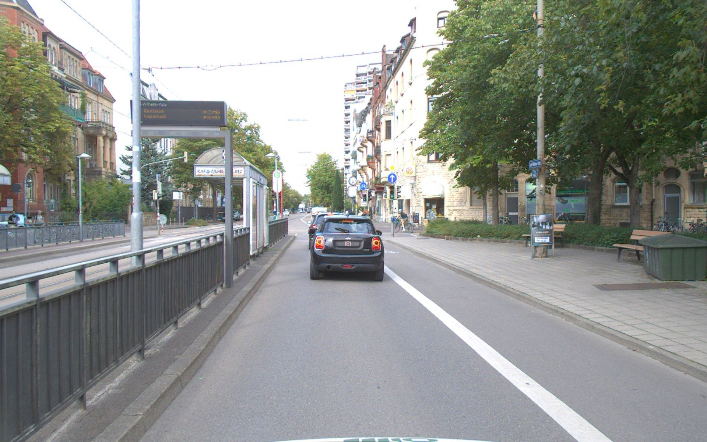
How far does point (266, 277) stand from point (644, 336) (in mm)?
8156

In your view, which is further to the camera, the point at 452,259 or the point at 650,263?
the point at 452,259

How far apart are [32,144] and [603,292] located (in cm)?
4147

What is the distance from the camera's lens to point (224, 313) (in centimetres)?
809

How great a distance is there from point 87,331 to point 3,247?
20.8m

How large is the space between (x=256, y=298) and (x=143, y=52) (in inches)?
210

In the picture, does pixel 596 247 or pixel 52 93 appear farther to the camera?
pixel 52 93

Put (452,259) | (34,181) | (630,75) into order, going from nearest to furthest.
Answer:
(630,75) → (452,259) → (34,181)

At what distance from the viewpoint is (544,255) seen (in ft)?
58.8

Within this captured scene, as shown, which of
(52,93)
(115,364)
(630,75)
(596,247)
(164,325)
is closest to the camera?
(115,364)

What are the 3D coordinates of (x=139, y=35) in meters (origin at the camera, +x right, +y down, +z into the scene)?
(-2.16, -1.70, 5.83)

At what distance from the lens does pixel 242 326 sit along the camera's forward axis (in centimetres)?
788

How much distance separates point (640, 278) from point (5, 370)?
12028 millimetres

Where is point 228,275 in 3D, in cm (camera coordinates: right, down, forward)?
(-233, 99, 1062)

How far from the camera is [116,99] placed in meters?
78.2

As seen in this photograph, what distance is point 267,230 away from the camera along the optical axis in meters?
19.0

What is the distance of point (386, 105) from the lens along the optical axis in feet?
231

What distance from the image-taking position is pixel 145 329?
18.7ft

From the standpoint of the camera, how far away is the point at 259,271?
13623 millimetres

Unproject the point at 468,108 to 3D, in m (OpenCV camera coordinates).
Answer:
(4.74, -4.50, 25.81)

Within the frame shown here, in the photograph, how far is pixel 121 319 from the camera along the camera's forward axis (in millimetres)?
4798

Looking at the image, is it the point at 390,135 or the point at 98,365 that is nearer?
the point at 98,365

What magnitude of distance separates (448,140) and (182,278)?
934 inches
